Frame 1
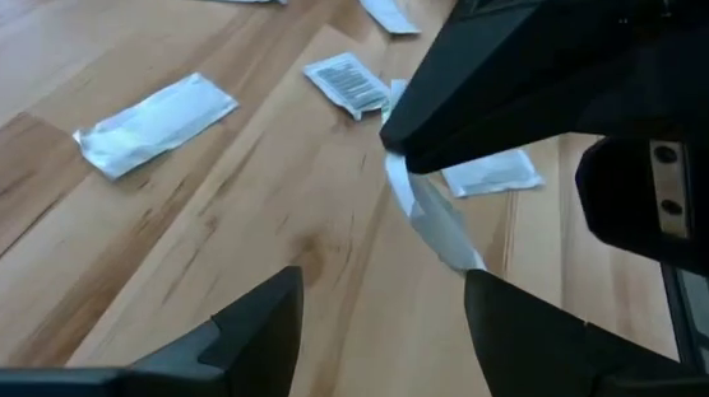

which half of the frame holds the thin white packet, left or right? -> left
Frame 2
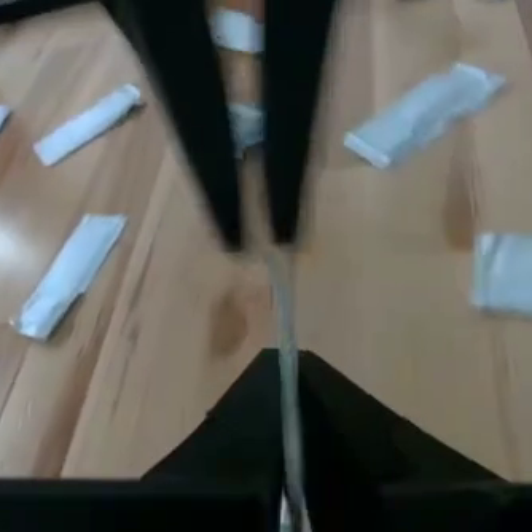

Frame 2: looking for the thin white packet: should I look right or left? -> right
